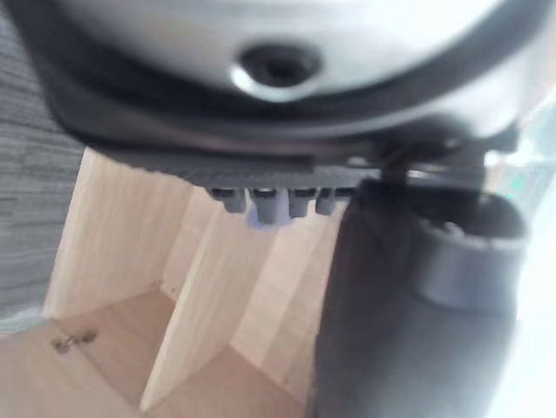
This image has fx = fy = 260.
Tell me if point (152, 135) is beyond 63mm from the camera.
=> No.
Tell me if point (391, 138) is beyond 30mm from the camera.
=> Yes.
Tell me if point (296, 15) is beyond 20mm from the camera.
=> Yes.
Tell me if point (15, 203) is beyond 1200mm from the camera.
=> No.
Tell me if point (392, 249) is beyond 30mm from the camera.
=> Yes.
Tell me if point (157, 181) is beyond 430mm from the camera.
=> Yes.
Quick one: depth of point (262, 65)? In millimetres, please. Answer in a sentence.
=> Along the camera's viewing axis, point (262, 65) is 40mm out.
